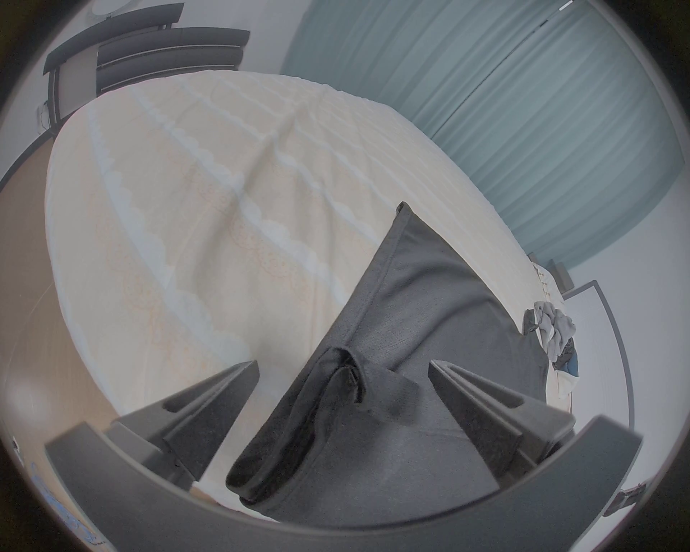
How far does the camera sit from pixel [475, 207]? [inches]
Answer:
Approx. 21.1 in
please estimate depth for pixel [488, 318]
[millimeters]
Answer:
Approx. 222 mm
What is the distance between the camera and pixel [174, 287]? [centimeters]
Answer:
Approx. 8.0 cm
